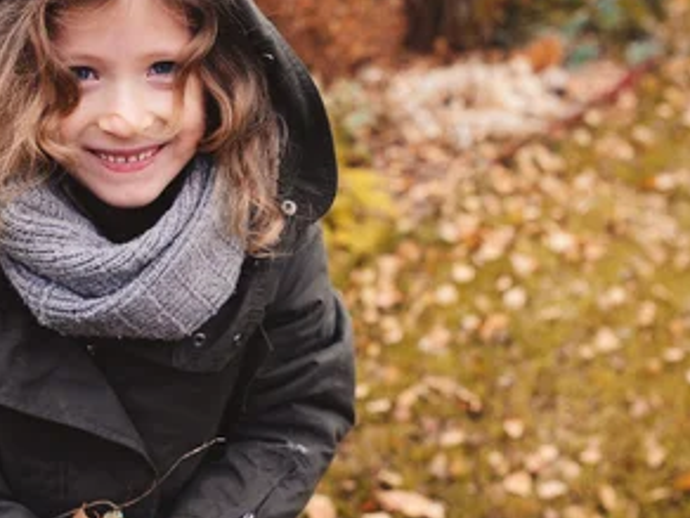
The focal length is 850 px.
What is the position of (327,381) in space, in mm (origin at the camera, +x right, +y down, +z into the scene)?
(-37, 234, 1633)

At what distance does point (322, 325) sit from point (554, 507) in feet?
6.50

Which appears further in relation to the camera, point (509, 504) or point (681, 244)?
point (681, 244)

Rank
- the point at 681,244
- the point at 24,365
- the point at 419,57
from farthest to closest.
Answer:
the point at 419,57 → the point at 681,244 → the point at 24,365

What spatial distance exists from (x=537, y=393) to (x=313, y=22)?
2171 mm

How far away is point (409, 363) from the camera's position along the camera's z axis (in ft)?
12.2

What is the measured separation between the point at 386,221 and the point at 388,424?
115 centimetres

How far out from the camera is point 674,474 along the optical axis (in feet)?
11.3

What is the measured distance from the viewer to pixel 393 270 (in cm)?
407

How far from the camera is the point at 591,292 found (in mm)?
4149

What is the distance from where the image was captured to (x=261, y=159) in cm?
148

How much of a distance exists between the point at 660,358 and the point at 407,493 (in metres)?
1.40

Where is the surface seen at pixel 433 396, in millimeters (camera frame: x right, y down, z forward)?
(360, 566, 3582)

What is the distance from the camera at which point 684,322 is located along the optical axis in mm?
4068

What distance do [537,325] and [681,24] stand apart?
3.63 m

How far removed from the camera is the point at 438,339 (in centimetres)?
382

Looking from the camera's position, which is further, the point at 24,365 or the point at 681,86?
the point at 681,86

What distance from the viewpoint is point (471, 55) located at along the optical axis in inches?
215

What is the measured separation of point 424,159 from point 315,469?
3.27 metres

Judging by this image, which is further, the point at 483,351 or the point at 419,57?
the point at 419,57

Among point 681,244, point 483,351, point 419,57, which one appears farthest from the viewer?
point 419,57

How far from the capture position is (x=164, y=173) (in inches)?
54.8

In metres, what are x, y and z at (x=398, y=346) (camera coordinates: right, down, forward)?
(0.23, 0.38, 3.77)
